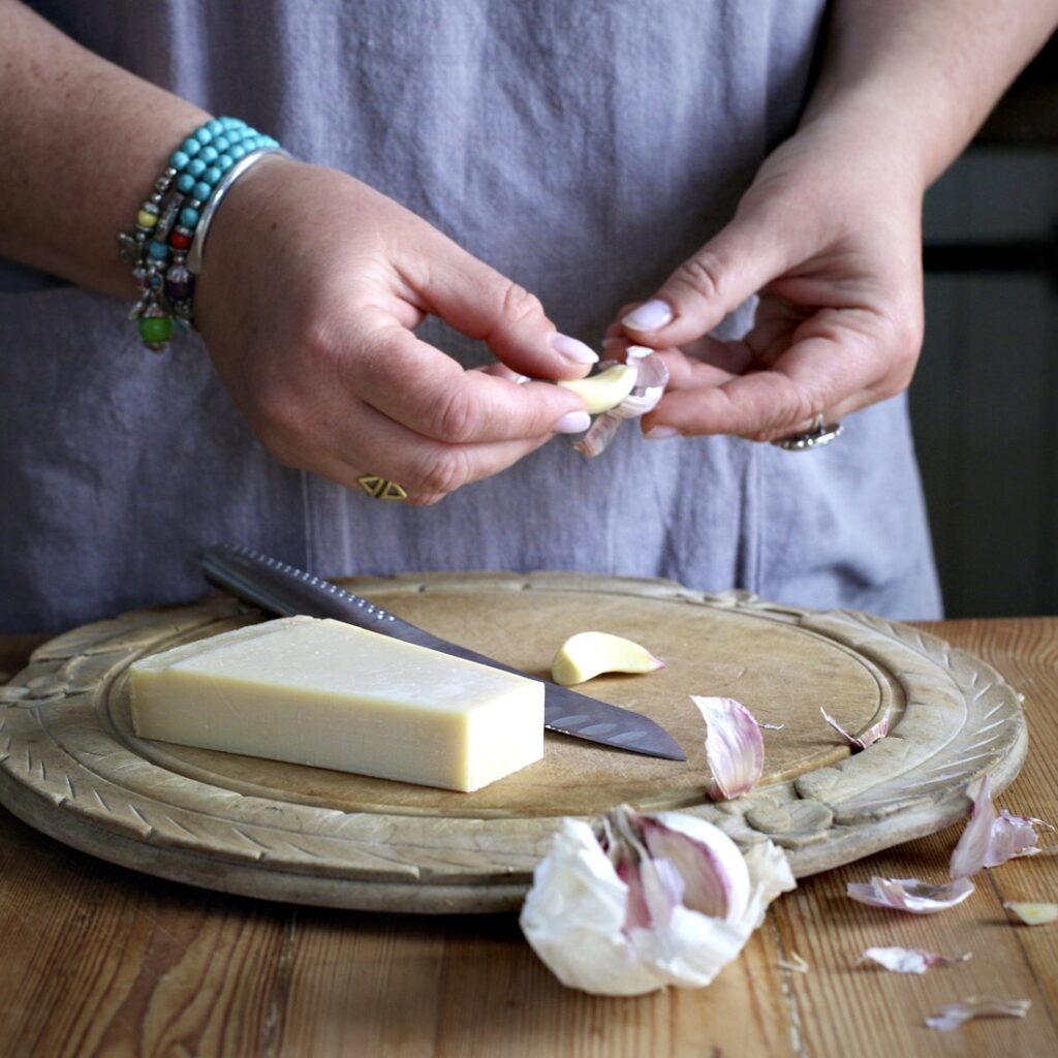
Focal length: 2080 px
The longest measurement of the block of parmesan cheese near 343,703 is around 0.103 m.
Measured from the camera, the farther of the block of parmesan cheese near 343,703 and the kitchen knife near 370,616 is the kitchen knife.
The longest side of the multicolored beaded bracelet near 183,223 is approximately 0.070 m.
